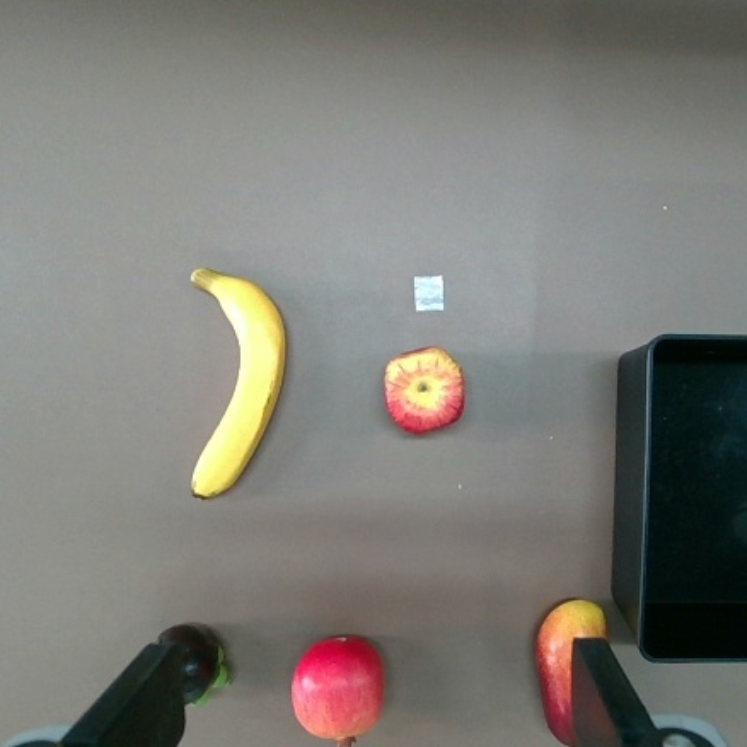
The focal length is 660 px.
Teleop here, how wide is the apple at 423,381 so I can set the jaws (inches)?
I'd estimate 2.4 inches.
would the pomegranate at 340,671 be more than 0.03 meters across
yes
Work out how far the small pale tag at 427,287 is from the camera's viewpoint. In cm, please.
Approximately 56.6 centimeters.
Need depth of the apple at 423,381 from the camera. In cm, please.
It's 51.0 centimeters away.
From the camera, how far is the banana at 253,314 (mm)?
536 millimeters or so.
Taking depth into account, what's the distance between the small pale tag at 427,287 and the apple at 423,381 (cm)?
Roughly 10.0 centimeters.
